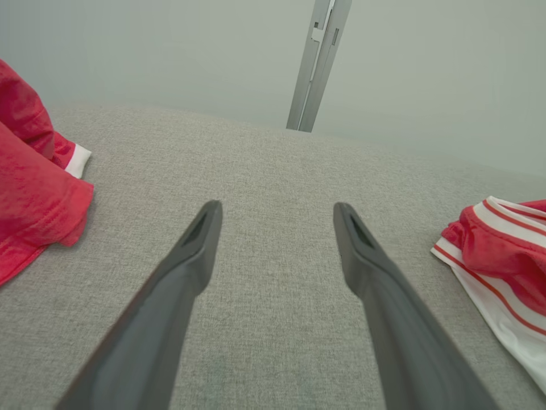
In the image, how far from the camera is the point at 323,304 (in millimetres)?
198

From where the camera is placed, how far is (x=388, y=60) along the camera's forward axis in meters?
0.659

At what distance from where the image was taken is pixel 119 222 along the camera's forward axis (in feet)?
0.708

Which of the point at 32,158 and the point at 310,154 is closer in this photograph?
the point at 32,158

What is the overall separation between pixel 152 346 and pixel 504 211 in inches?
10.18

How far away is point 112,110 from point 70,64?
0.422 m

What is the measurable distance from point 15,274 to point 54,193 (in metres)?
0.055

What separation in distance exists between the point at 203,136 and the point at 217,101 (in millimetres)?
401

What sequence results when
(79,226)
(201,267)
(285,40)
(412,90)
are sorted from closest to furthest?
(201,267)
(79,226)
(285,40)
(412,90)

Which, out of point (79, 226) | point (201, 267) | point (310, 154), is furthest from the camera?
point (310, 154)

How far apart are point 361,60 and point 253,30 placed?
10.44 inches

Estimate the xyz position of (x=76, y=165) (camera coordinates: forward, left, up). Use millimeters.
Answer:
(243, 177, 36)

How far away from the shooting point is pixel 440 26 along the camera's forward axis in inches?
24.24

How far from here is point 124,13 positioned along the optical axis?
0.576 meters

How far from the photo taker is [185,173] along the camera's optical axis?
279 millimetres

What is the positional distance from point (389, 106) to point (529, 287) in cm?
64.2

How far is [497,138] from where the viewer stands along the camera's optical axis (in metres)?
0.794

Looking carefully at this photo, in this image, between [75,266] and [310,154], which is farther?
[310,154]

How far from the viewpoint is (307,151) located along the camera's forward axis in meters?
0.377

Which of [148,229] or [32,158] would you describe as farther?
[148,229]

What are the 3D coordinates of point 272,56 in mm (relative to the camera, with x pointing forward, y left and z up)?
(646, 0, 352)

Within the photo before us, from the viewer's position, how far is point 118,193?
9.46 inches

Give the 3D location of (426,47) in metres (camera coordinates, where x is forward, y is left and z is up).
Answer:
(0.643, -0.365, 0.374)
